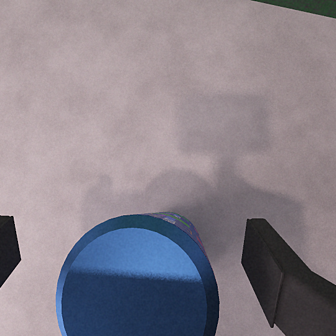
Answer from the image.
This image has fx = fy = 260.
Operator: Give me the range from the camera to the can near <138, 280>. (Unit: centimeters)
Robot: 8 centimeters.
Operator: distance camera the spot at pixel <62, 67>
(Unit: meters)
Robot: 0.24 meters.
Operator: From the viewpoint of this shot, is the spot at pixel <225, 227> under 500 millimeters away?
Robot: Yes.
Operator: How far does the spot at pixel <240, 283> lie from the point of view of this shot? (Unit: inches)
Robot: 8 inches.
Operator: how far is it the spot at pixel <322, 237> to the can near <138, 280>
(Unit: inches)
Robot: 7 inches.
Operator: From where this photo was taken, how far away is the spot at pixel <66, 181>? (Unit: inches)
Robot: 9 inches.
